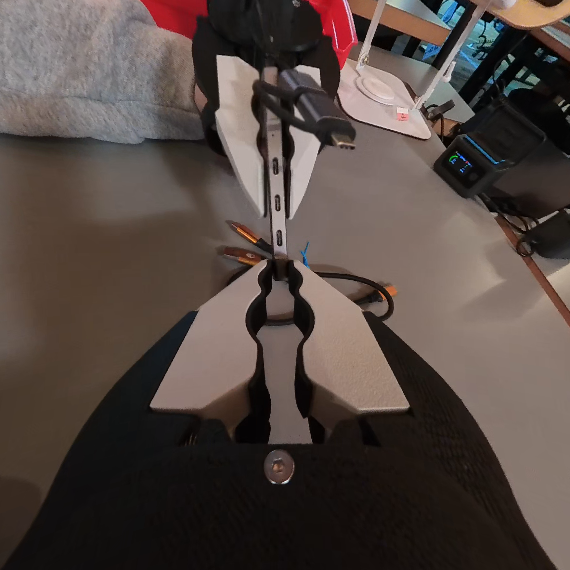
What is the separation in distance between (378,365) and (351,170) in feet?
1.026

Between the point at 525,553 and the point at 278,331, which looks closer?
the point at 525,553

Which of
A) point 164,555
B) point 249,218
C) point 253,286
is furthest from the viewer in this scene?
point 249,218

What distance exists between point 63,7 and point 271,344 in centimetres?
28.4

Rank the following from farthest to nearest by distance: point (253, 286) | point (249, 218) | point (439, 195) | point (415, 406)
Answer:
point (439, 195), point (249, 218), point (253, 286), point (415, 406)

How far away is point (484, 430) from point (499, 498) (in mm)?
205

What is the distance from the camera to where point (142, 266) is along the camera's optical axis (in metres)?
0.191

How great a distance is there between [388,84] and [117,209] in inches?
21.91

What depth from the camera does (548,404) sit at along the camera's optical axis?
235 millimetres

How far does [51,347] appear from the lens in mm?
151

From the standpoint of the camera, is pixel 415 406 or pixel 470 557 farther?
pixel 415 406

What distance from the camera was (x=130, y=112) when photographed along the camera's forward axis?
0.229m

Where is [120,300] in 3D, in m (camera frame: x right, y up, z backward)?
(-0.111, -0.011, -0.175)

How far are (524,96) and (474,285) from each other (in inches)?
99.00

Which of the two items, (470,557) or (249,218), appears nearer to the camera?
(470,557)

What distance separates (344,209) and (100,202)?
23.0 cm

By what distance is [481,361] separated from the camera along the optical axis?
0.238m

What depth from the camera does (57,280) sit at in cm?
17.0

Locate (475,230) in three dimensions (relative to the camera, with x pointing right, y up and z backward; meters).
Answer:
(0.246, 0.070, -0.343)

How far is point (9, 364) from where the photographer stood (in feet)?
0.464

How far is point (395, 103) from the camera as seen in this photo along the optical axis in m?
0.460

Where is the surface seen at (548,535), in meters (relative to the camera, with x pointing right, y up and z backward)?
(0.177, -0.169, -0.179)

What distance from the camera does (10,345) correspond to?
5.73 inches
